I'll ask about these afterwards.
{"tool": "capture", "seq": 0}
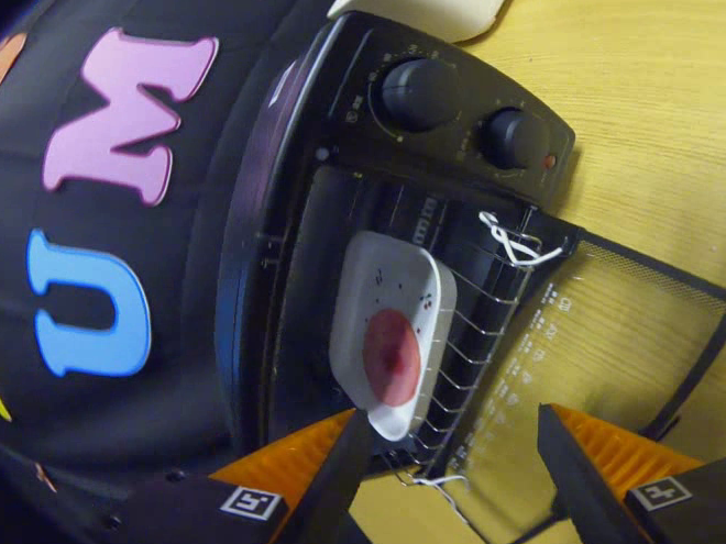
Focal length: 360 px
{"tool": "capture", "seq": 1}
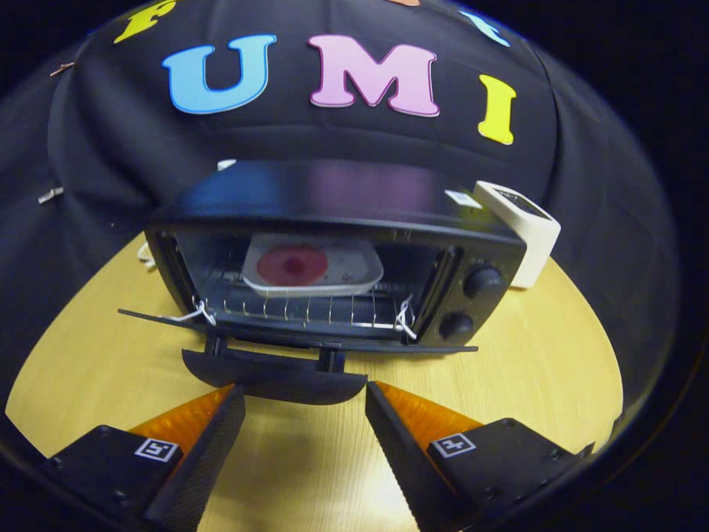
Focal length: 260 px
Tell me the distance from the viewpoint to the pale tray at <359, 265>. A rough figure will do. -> Approx. 29 cm.
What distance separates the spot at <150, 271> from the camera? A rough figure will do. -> Approx. 36 cm.
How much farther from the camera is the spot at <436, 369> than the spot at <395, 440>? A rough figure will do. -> Approx. 19 cm.
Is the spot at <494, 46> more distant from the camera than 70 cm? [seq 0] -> No.
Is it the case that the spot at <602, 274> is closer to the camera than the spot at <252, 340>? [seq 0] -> No.
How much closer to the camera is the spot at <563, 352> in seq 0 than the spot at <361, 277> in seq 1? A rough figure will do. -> 6 cm.
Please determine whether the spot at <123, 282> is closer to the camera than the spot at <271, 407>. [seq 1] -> No.
